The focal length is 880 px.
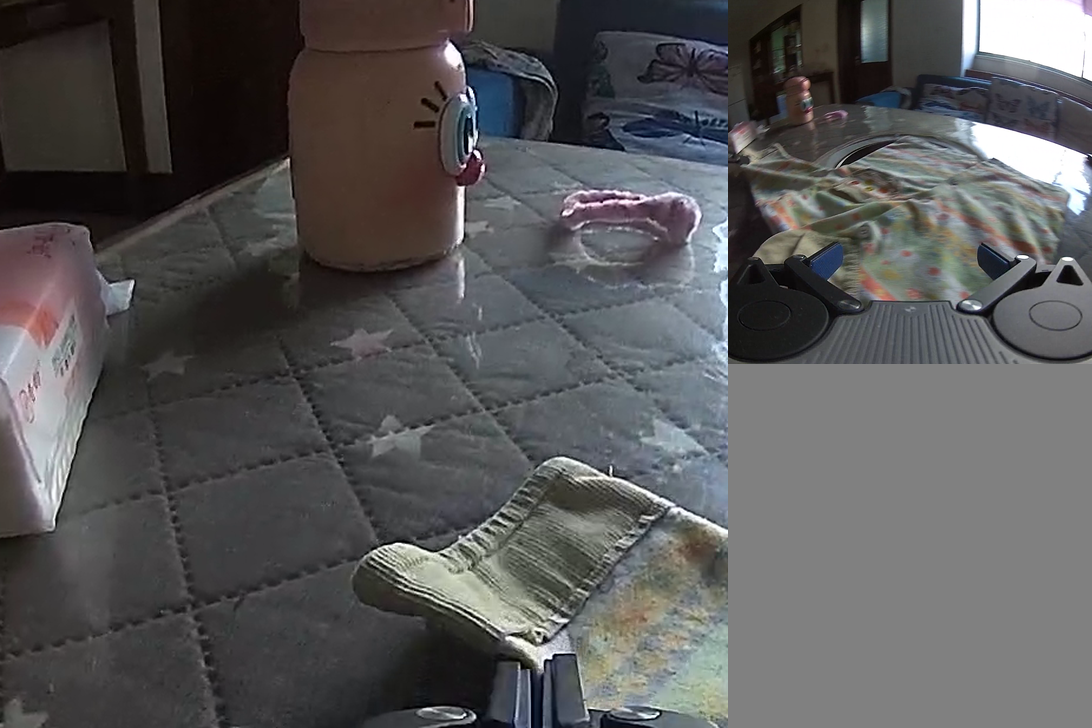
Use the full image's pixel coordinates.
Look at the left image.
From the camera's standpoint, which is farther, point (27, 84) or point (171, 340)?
point (27, 84)

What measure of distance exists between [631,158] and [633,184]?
60mm

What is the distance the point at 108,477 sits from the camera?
275mm

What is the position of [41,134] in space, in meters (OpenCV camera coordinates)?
(-1.115, -0.788, 2.780)

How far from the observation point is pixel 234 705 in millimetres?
188

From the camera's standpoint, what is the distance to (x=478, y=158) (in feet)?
1.336

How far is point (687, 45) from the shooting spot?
5.402ft

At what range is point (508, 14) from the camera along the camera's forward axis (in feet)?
6.510

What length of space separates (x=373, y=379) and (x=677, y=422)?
0.109m

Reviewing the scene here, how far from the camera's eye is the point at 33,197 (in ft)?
9.604

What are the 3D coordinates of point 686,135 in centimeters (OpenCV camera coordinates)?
(58.8, -44.5, 153.6)

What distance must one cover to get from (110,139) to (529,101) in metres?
1.550

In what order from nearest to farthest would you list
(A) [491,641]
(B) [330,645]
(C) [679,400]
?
(A) [491,641], (B) [330,645], (C) [679,400]

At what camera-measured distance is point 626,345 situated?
0.330 meters

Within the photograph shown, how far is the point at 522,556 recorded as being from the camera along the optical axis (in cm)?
21.5

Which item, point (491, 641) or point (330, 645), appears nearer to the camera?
point (491, 641)

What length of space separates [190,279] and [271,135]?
239.1 centimetres
